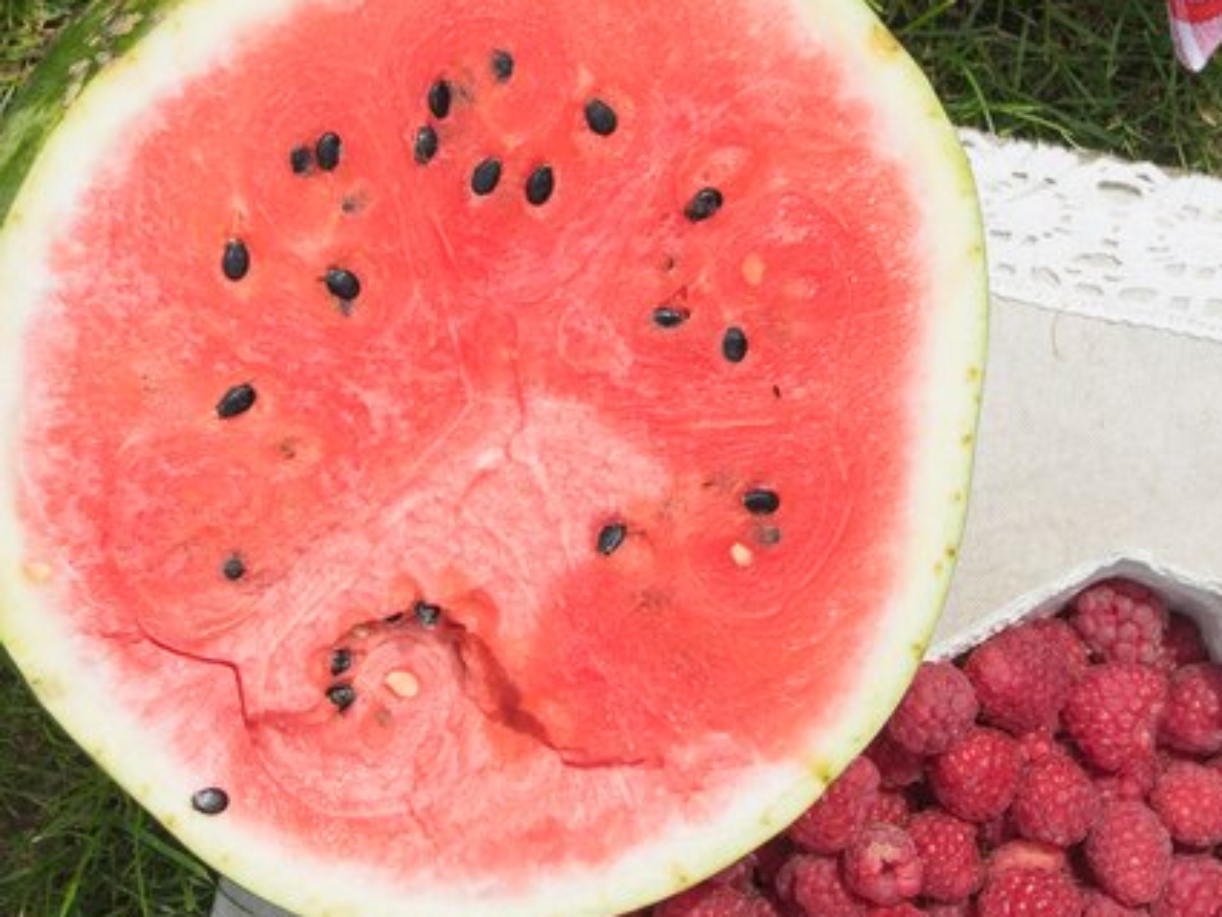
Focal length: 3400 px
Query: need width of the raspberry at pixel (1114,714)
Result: 0.7 inches, roughly.
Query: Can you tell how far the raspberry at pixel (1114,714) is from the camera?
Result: The depth is 27.6 inches.
